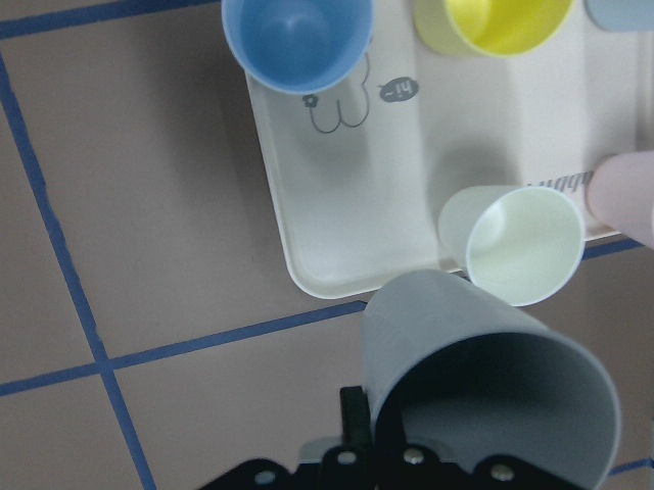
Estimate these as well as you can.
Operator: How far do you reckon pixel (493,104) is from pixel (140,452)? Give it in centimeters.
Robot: 38.8
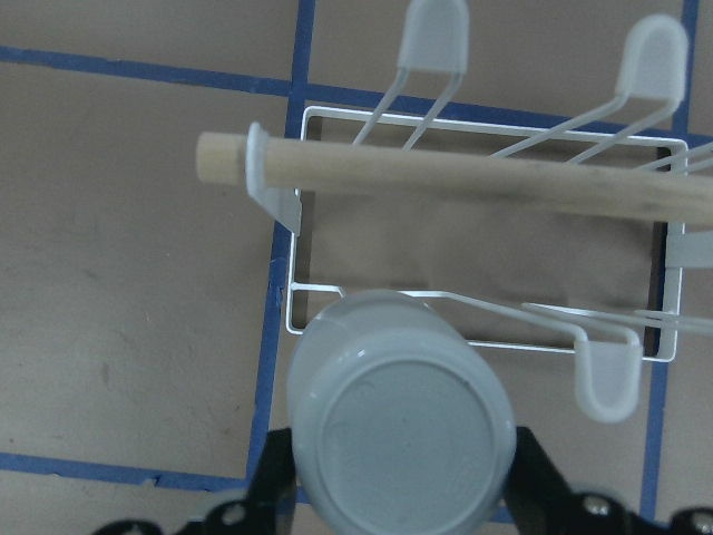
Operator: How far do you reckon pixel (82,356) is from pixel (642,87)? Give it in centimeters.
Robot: 30.6
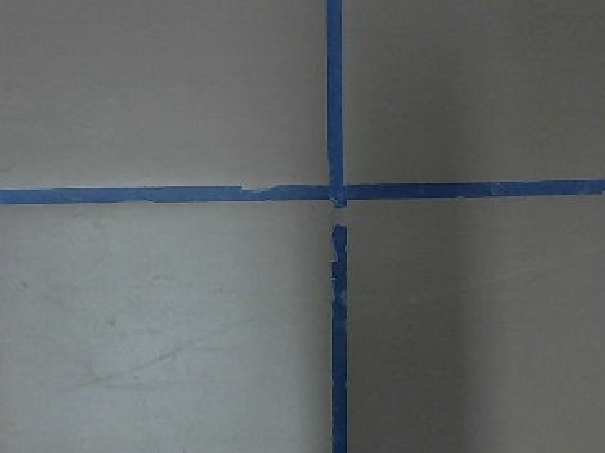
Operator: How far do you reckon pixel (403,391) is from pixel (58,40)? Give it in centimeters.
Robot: 32.4
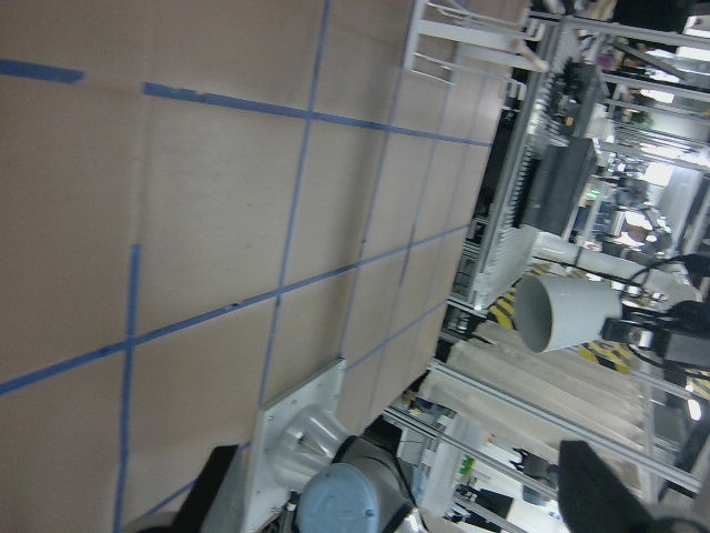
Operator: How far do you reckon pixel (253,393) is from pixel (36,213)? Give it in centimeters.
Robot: 44.2
